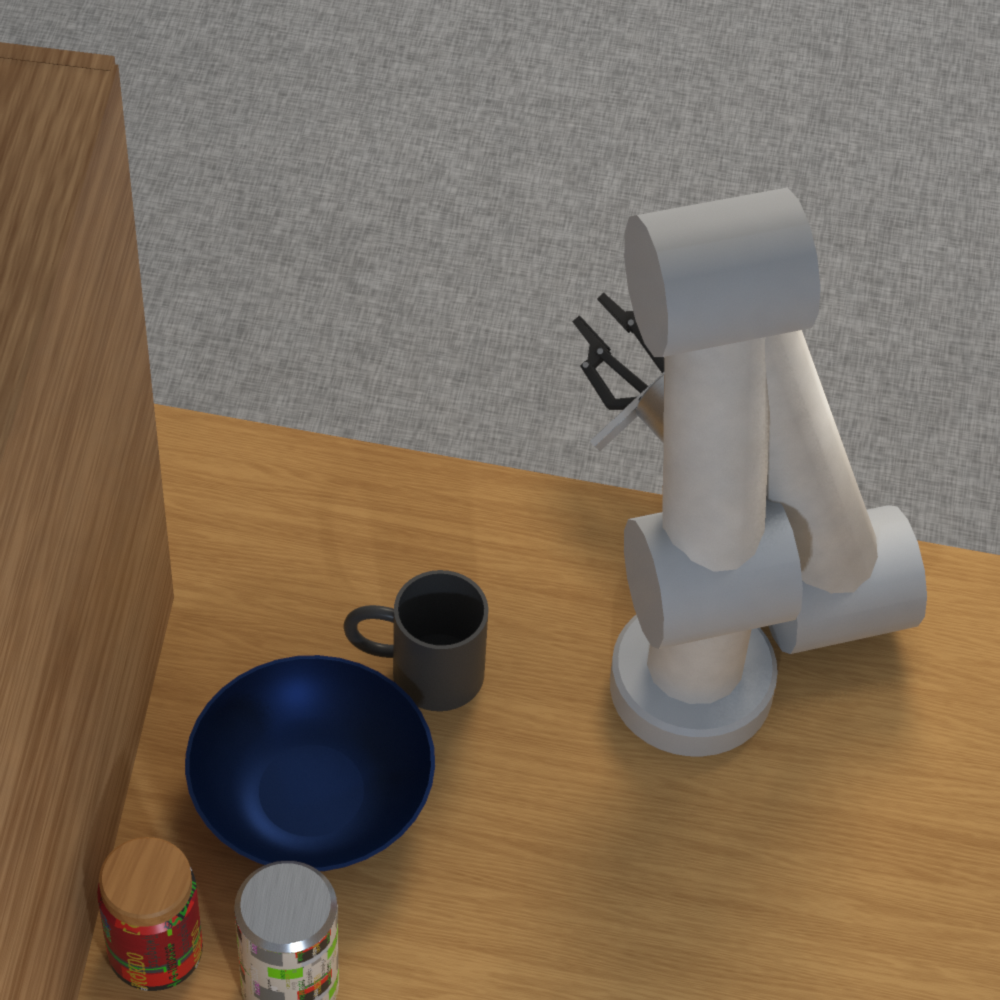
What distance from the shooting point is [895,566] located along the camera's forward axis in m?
1.981

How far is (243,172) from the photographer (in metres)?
3.351

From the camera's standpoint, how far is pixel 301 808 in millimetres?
1954

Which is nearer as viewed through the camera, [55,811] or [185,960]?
[55,811]

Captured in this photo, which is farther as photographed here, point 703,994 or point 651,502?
point 651,502

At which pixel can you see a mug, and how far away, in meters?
[432,638], 2.042 meters

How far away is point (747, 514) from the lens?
183.4cm

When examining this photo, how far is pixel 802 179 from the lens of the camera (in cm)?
337.9

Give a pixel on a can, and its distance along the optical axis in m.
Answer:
(287, 934), 1.766 m

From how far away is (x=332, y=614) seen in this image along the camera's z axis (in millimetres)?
2055

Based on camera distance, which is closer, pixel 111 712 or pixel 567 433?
pixel 111 712

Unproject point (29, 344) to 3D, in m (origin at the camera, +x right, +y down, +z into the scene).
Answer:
(-0.252, -0.083, 1.483)

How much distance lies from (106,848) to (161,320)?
138.7 cm

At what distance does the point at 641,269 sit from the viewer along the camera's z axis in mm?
1732

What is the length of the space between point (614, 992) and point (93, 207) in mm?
662

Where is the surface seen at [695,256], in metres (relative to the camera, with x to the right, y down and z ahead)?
(0.119, -0.149, 1.691)

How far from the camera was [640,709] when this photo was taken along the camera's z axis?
1977 mm

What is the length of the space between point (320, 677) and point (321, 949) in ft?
0.855

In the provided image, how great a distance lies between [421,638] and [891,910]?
0.395 metres
